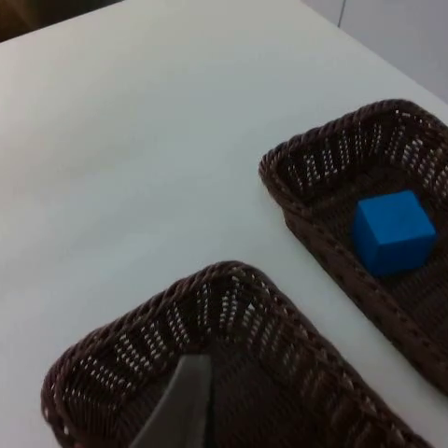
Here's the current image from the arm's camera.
Would you say the blue cube seen at column 394, row 235 is wider than 0.05 metres? (Y/N)
Y

is the blue cube seen at column 394, row 235 down or up from the wicker weave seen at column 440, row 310 in the photo? one word answer
Up

